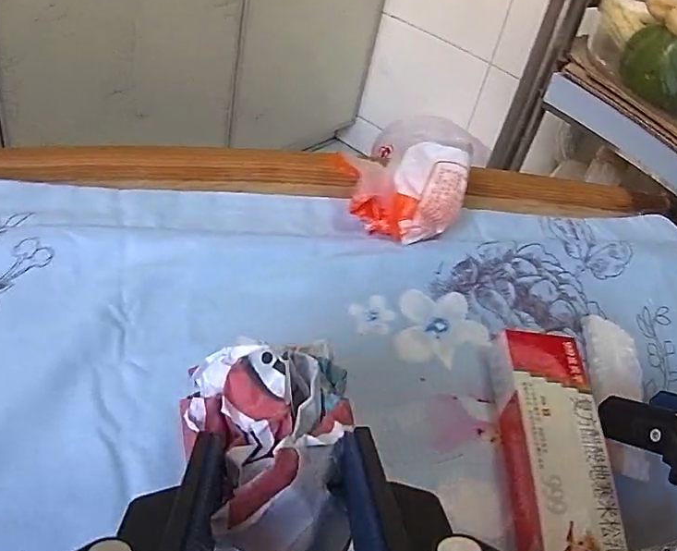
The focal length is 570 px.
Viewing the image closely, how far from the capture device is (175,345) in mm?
233

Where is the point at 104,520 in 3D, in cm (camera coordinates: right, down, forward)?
(-8.0, 8.5, 17.3)

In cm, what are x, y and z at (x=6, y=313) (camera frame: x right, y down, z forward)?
(-14.6, 1.6, 22.0)

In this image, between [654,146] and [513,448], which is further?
[654,146]

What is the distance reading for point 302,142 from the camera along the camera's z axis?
116.3 centimetres

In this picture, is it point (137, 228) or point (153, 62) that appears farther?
point (153, 62)

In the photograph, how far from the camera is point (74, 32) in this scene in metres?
0.601

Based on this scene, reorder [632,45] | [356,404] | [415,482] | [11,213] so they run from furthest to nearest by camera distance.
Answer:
[632,45] → [11,213] → [356,404] → [415,482]

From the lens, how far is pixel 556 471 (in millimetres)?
203

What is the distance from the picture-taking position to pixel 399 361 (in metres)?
0.256

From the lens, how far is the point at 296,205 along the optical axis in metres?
0.311

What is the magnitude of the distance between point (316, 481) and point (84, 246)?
0.194 meters

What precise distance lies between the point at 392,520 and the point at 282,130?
105.1 centimetres

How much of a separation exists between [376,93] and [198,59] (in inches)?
19.77

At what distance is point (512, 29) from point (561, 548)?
0.963 metres

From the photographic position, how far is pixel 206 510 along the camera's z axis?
0.304 ft

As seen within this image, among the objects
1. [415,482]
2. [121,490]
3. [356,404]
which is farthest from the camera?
[356,404]

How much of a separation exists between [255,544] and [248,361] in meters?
0.042

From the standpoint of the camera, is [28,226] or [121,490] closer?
[121,490]

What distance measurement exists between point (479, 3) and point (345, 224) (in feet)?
2.754

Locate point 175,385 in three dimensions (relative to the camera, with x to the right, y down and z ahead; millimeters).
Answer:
(-65, 44, 219)

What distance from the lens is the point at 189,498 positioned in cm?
8.9

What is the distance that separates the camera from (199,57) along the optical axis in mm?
796
